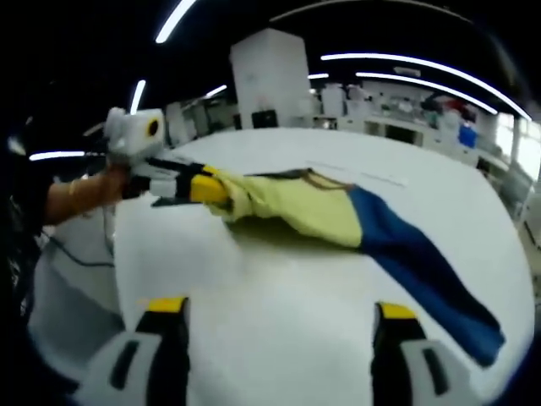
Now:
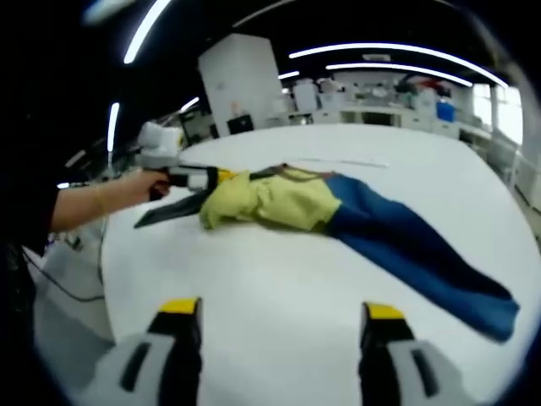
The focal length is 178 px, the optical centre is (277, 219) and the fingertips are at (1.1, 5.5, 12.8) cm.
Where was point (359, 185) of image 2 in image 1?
[379, 202]
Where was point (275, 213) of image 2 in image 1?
[296, 218]
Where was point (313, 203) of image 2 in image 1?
[334, 214]
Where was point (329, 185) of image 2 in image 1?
[350, 198]
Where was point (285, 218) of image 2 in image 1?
[306, 225]
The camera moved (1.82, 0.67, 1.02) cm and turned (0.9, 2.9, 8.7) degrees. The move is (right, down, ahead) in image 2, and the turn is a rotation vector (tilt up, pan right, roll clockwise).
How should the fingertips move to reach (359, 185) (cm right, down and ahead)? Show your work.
In image 1: (379, 202)
Lens distortion: too large to triangulate
Depth by eye ≈ 26.3 cm
Right of the camera ≈ 13.3 cm
Down from the camera ≈ -5.5 cm
From the fingertips = (right, down, depth) - fingertips = (13.3, -5.5, 26.3) - (1.1, 5.5, 12.8) = (12.2, -11.0, 13.5) cm
Between the fingers? no
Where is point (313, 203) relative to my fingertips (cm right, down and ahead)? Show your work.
In image 1: (334, 214)
Lens distortion: too large to triangulate
Depth by eye ≈ 22.2 cm
Right of the camera = (x - centre x) · depth / focal length = (313 - 277) · 22.2 / 178 = 4.5 cm
Down from the camera = (y - centre y) · depth / focal length = (203 - 219) · 22.2 / 178 = -2.0 cm
From the fingertips = (right, down, depth) - fingertips = (4.5, -2.0, 22.2) - (1.1, 5.5, 12.8) = (3.4, -7.5, 9.4) cm
Between the fingers? no
